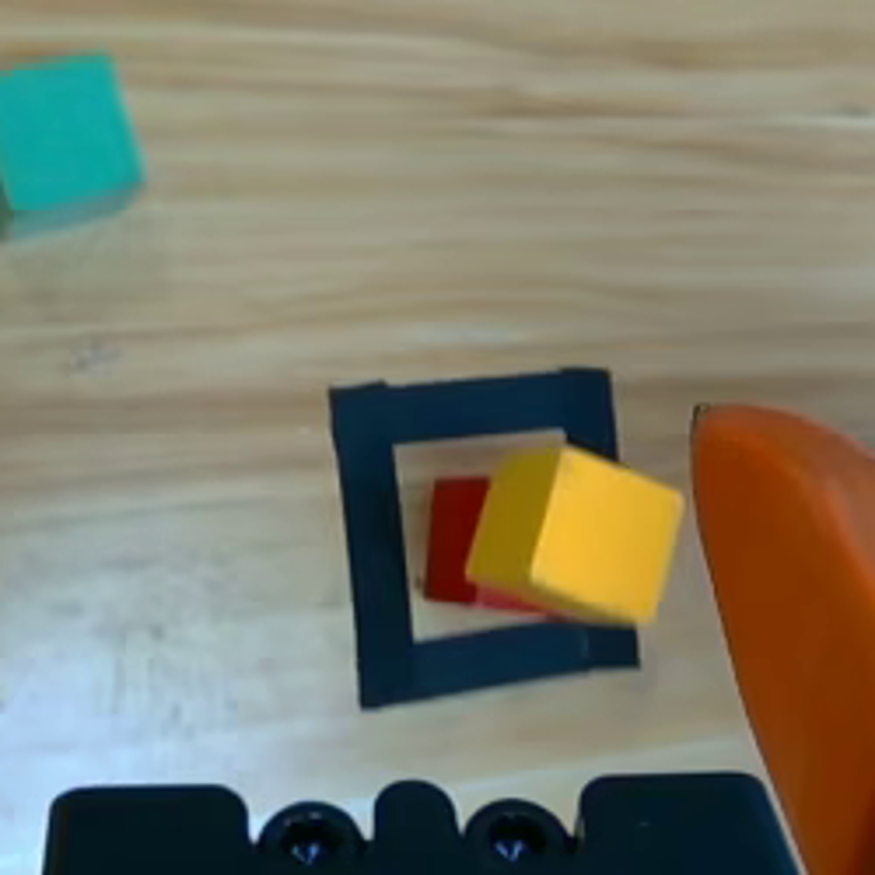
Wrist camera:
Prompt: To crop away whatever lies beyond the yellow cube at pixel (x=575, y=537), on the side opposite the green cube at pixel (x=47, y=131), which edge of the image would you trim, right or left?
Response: Right

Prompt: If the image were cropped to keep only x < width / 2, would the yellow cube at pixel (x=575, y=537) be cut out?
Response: Yes

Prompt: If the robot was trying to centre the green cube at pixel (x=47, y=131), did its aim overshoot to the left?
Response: No

